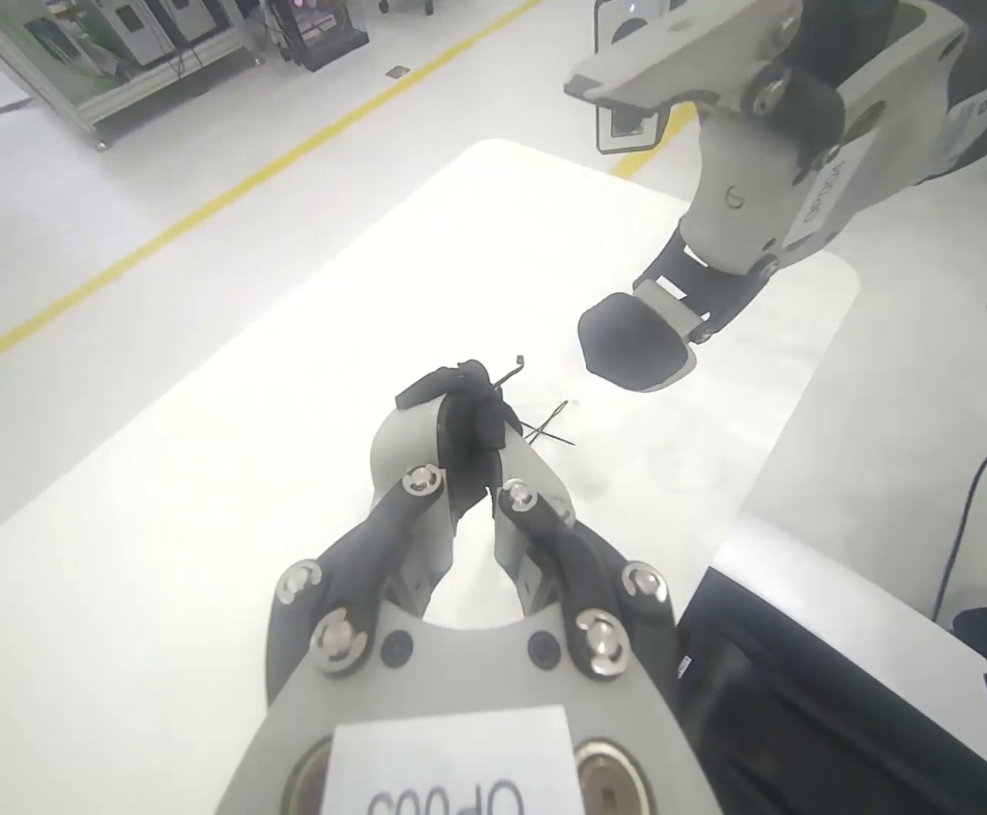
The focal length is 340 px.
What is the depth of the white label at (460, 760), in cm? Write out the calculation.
True size ≈ 3.3 cm
Opposite edges: (328, 760), (571, 760)
Apparent size = 571 − 328 = 243 px
Distance = focal length × true size ÷ apparent size = 340 × 3.3 ÷ 243 = 4.6 cm
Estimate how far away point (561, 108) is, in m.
1.80
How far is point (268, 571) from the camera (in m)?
0.34
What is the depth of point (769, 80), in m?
0.09
